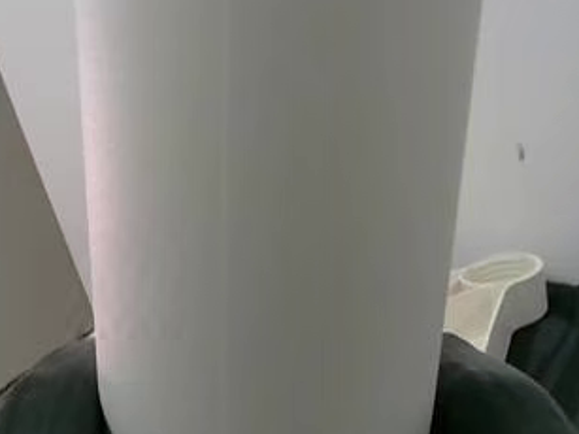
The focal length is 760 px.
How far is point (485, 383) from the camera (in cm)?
7.2
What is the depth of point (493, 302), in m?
0.466
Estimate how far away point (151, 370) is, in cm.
6.6
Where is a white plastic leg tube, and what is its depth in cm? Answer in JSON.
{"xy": [281, 6], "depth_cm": 5.7}
